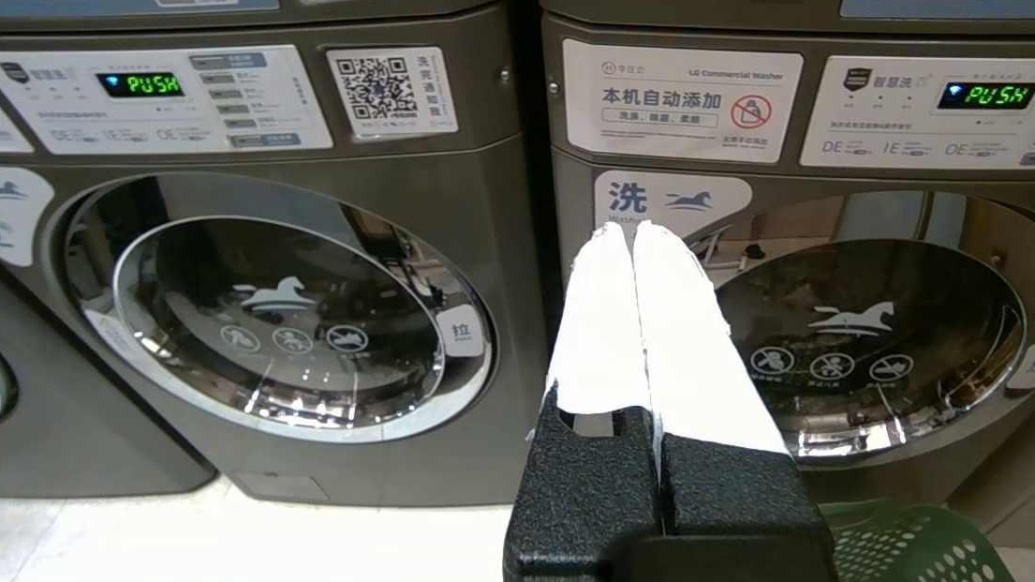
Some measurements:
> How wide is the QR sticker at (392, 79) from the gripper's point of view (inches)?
About 3.9 in across.
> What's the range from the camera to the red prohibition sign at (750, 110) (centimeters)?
Around 52.6 cm.
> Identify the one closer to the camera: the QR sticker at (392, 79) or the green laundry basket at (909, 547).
Closer: the QR sticker
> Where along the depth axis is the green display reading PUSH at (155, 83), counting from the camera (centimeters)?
54.2 cm.
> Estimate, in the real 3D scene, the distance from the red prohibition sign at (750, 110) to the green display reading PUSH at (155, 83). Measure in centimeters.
53.0 cm
